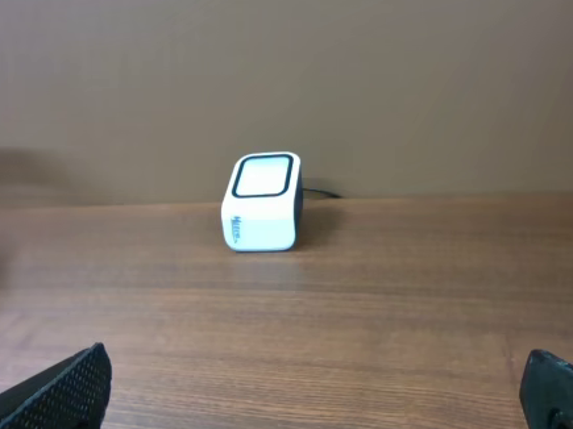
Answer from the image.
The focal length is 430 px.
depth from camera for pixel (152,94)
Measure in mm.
637
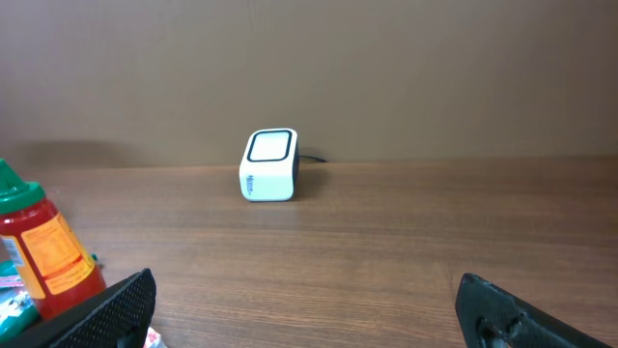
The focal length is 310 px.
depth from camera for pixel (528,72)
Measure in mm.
509
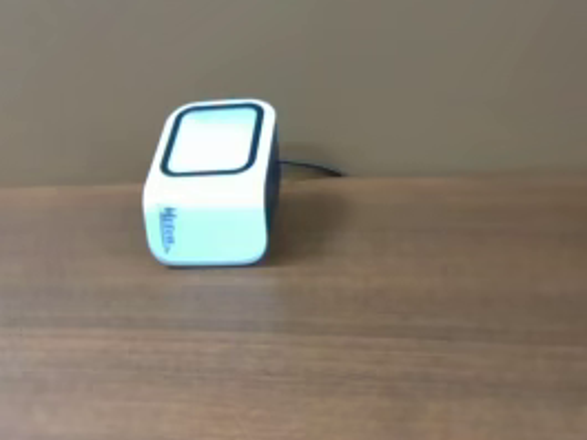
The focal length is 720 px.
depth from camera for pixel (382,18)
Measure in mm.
573
